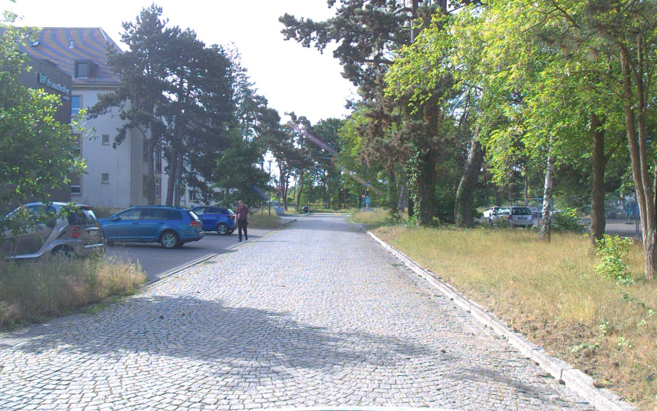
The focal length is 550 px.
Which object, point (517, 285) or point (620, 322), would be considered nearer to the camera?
point (620, 322)

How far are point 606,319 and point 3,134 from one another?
9835 mm

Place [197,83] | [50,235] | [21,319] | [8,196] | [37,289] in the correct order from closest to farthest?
[21,319]
[37,289]
[8,196]
[50,235]
[197,83]

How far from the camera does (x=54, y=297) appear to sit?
26.6 feet

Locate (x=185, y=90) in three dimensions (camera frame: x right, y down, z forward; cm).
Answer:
(-1289, -923, 4816)

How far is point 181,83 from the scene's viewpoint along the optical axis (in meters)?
53.2

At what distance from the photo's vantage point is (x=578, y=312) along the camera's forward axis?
667cm

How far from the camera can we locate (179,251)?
1944 centimetres

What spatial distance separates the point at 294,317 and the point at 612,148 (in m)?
9.56

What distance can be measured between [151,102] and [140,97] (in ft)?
3.91

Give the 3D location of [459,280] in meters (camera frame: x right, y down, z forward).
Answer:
(2.45, 1.46, 10.80)

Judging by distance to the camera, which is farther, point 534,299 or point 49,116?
point 49,116

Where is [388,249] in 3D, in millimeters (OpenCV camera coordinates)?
(2131, 1755, 21450)

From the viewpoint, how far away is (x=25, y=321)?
7383 mm

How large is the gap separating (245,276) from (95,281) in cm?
374

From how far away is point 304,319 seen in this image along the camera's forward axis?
7.57 m

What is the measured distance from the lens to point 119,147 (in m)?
51.8

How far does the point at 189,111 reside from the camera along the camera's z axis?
154ft

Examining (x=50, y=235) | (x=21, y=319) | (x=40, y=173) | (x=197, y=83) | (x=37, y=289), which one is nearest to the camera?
(x=21, y=319)

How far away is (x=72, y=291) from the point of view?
8697 mm

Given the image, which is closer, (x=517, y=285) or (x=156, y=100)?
(x=517, y=285)

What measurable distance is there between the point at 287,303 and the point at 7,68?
658 cm

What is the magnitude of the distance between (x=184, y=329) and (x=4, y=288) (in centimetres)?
293
